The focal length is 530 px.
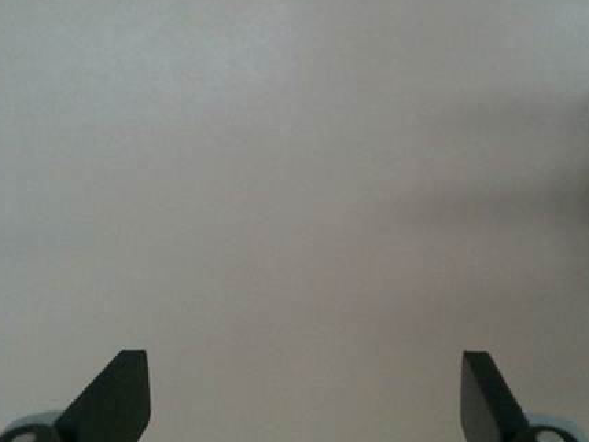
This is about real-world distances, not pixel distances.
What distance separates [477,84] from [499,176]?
10.3 cm

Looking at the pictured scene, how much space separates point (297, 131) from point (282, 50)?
88 millimetres

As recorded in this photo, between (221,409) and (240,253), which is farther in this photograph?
(221,409)

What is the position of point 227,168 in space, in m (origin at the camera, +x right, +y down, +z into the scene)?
(-0.075, -0.060, 0.606)

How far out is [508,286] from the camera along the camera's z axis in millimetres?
592

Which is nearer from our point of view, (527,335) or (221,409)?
(527,335)

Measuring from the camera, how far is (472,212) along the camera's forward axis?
1.895 feet

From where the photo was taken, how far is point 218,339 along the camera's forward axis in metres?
0.66

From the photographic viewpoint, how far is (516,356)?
2.003 feet

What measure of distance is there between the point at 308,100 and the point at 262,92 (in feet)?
0.17

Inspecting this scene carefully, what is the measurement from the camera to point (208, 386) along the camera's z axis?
67.8 cm

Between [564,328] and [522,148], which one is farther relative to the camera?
[564,328]

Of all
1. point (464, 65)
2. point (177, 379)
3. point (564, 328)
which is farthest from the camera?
point (177, 379)

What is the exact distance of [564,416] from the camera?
0.62m

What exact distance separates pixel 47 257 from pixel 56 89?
0.657ft

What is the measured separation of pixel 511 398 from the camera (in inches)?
4.83

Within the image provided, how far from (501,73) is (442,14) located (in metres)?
0.09

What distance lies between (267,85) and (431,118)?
0.18 metres

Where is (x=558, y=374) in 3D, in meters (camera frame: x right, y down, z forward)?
(0.308, 0.179, 0.608)

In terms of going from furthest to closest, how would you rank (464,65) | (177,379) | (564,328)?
(177,379), (564,328), (464,65)

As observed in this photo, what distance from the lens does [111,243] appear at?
2.131 ft

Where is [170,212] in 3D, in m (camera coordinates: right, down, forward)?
(-0.142, -0.011, 0.629)

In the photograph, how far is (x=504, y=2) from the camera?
0.52m
